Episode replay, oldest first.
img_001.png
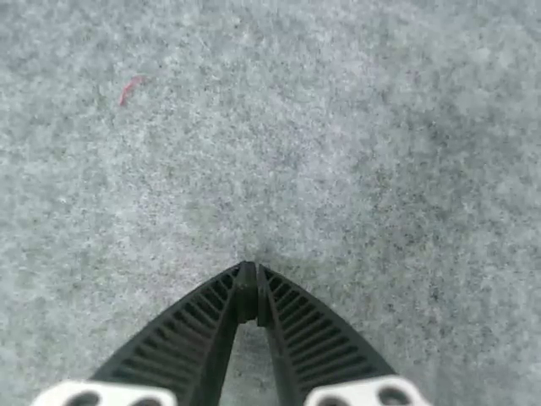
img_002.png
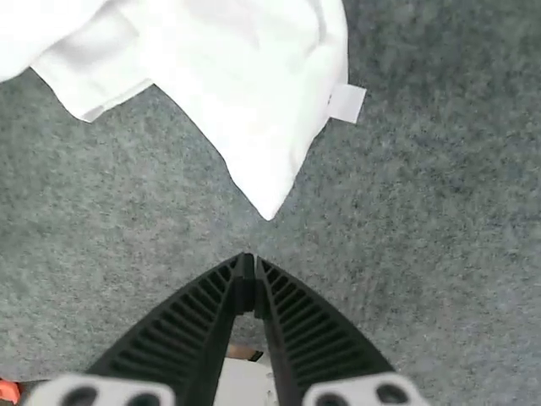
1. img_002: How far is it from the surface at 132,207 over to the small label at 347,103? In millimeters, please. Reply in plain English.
Around 134mm.
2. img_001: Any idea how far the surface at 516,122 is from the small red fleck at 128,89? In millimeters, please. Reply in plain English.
153mm
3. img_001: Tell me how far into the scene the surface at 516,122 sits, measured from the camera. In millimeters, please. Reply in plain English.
Around 156mm.
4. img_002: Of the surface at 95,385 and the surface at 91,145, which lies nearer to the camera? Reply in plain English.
That would be the surface at 95,385.
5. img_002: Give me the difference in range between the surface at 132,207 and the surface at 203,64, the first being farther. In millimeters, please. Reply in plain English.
39mm.
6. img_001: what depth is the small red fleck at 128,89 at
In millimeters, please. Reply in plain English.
About 140mm.
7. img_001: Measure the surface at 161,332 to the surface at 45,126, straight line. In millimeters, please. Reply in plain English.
Just about 90mm.
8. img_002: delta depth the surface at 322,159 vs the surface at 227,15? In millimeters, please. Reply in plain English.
The surface at 322,159 is 34mm farther back.
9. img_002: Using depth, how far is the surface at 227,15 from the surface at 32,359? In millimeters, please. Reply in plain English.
Best guess: 270mm.
